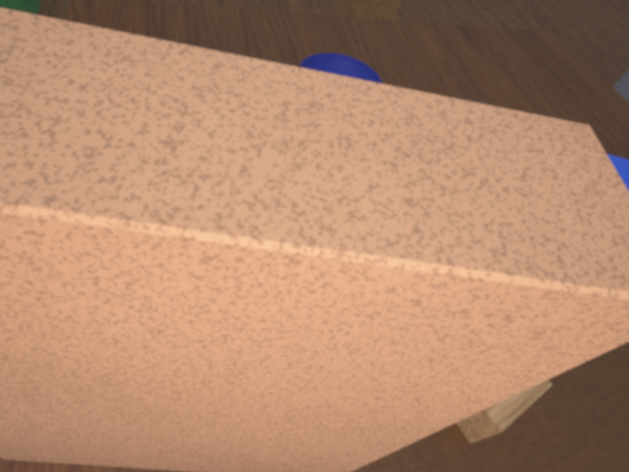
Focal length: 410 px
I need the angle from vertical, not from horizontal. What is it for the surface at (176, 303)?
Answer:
0°
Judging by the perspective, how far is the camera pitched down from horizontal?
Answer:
54°
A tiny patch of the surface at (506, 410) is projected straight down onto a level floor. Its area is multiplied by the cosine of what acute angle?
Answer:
0°
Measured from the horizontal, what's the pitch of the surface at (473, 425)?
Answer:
90°
